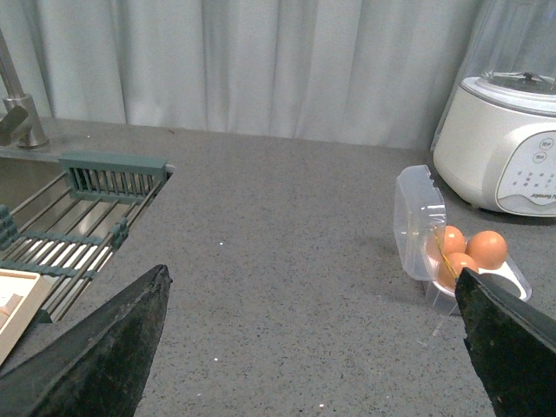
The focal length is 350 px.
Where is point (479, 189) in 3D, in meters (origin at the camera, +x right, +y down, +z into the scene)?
(0.304, -0.036, 0.517)

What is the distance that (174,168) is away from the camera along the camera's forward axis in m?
0.62

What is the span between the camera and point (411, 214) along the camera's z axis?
32.4 centimetres

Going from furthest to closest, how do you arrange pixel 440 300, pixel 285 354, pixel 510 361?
pixel 440 300 > pixel 285 354 > pixel 510 361

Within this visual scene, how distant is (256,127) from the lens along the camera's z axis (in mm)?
752

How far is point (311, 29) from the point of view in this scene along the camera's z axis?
24.94 inches

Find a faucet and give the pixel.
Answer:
(17, 114)

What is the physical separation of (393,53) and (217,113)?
372 millimetres

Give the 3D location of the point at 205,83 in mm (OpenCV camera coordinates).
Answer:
(-150, -270, 717)

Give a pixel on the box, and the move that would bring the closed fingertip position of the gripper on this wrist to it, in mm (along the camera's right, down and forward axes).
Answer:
[417,218], offset (117, -14, 213)

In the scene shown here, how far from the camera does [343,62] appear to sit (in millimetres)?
654

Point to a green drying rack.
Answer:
[88, 218]

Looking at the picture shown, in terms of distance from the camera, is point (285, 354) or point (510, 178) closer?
point (285, 354)

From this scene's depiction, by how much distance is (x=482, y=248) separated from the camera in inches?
15.05

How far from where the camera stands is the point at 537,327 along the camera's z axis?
0.239ft

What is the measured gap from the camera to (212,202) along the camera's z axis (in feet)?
1.73

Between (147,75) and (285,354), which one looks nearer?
(285,354)

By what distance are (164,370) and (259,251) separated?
0.18m

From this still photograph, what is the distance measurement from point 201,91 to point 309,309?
1.783ft

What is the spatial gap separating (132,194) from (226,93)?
11.06 inches
